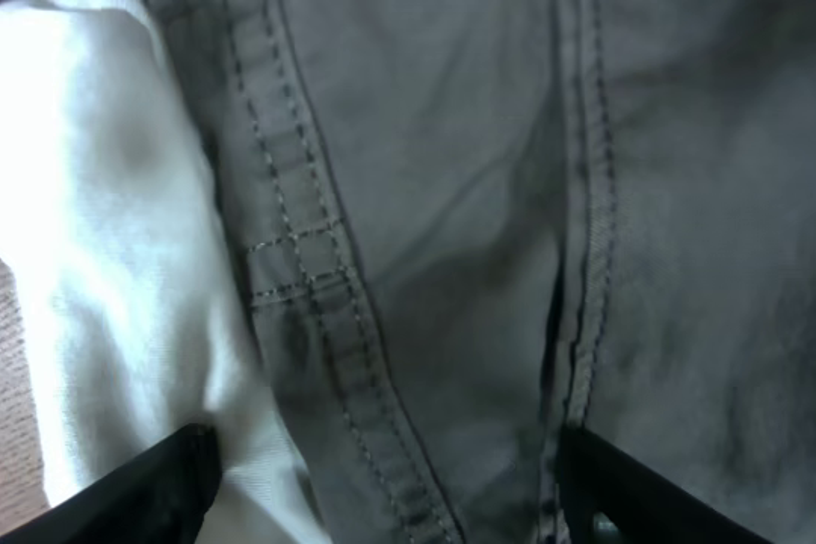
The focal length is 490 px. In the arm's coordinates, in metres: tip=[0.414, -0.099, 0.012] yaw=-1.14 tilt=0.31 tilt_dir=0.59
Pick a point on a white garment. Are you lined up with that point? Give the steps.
White garment: at (56, 159)
Spot straight below the gripper: (388, 428)
Gap right in the image ≈ -0.063 m
Gap up in the image ≈ 0.055 m
Image right, in the arm's axes = (cos(yaw), sin(yaw)) = (cos(-1.14), sin(-1.14)) = (0.418, -0.909)
Image up, in the arm's axes = (-sin(yaw), cos(yaw)) = (0.909, 0.418)
Move = gap right × image right + gap up × image up = -0.063 × (0.418, -0.909) + 0.055 × (0.909, 0.418) = (0.024, 0.080) m
Target = tip + move = (0.414, -0.099) + (0.024, 0.080) = (0.438, -0.019) m
Distance to move = √(0.024² + 0.080²) = 0.084 m
Lined up (within 0.02 m)? 0.084 ≥ 0.02, so no
